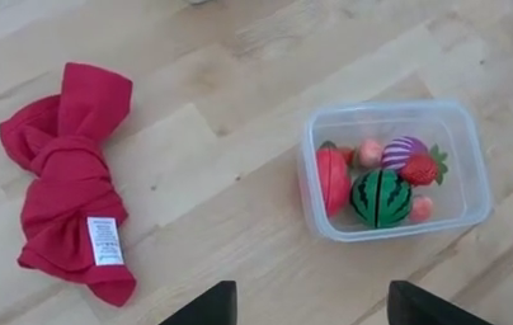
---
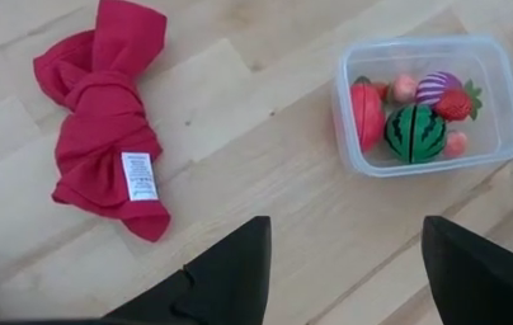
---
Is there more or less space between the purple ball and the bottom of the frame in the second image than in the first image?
more
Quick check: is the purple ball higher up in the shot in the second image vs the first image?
yes
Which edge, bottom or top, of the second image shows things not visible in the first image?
bottom
